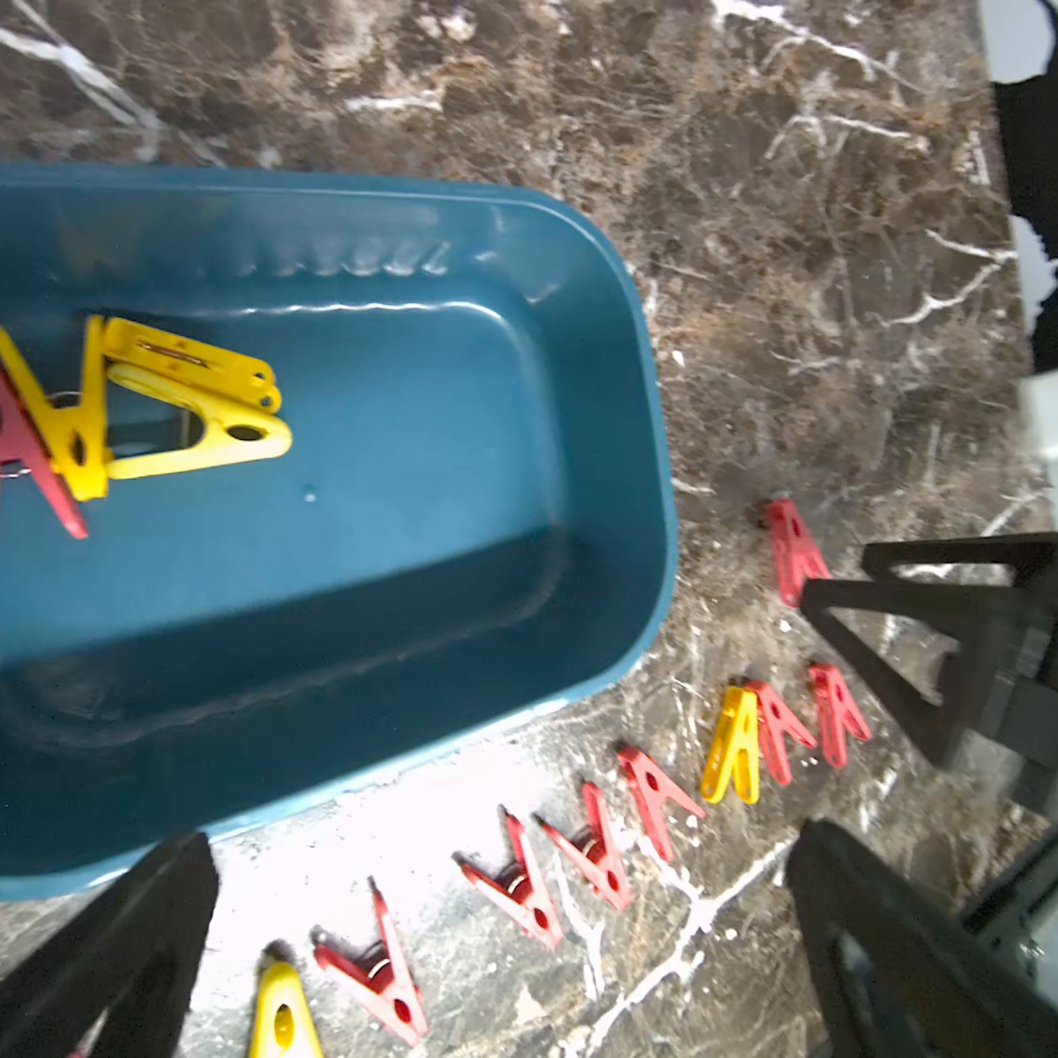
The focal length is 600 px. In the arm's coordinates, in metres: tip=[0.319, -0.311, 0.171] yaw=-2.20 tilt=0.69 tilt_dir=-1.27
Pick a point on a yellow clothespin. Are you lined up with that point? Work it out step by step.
Yellow clothespin: at (731, 762)
Going straight down, the gripper lands at: (326, 679)
Error right in the image ≈ 0.204 m
Error up in the image ≈ -0.057 m
Image right, in the arm's axes = (cos(yaw), sin(yaw)) = (cos(-2.20), sin(-2.20)) = (-0.589, -0.808)
Image up, in the arm's axes = (-sin(yaw), cos(yaw)) = (0.808, -0.589)
Move = error right × image right + error up × image up = 0.204 × (-0.589, -0.808) + (-0.057) × (0.808, -0.589) = (-0.166, -0.131) m
Goal = tip + move = (0.319, -0.311) + (-0.166, -0.131) = (0.153, -0.442) m
Length of the move = √((-0.166)² + (-0.131)²) = 0.211 m
Lined up (within 0.02 m)? 0.211 ≥ 0.02, so no
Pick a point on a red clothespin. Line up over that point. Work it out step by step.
Red clothespin: at (2, 438)
Going straight down, the gripper lands at: (326, 679)
Error right in the image ≈ -0.099 m
Error up in the image ≈ 0.079 m
Image right, in the arm's axes = (cos(yaw), sin(yaw)) = (cos(-2.20), sin(-2.20)) = (-0.589, -0.808)
Image up, in the arm's axes = (-sin(yaw), cos(yaw)) = (0.808, -0.589)
Move = error right × image right + error up × image up = -0.099 × (-0.589, -0.808) + 0.079 × (0.808, -0.589) = (0.122, 0.033) m
Goal = tip + move = (0.319, -0.311) + (0.122, 0.033) = (0.441, -0.278) m
Length of the move = √(0.122² + 0.033²) = 0.126 m
Already lined up (within 0.02 m)? 0.126 ≥ 0.02, so no
